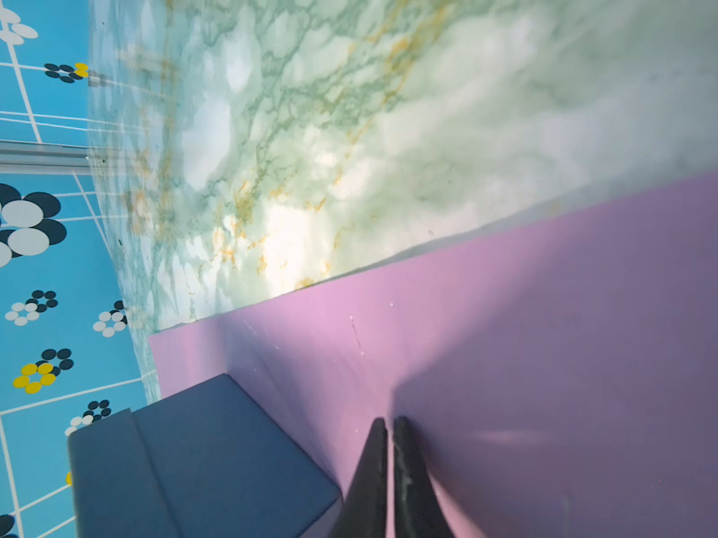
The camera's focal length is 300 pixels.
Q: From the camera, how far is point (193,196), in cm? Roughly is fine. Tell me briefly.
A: Around 21 cm.
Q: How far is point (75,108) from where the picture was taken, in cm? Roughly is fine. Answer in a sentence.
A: Point (75,108) sits about 55 cm away.
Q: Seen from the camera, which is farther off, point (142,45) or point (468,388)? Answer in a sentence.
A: It would be point (142,45).
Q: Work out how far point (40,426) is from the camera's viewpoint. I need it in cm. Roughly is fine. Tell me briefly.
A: About 58 cm.
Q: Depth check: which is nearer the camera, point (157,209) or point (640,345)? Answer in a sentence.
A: Point (640,345) is in front.
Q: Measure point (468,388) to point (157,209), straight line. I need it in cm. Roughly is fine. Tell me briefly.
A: approx 30 cm
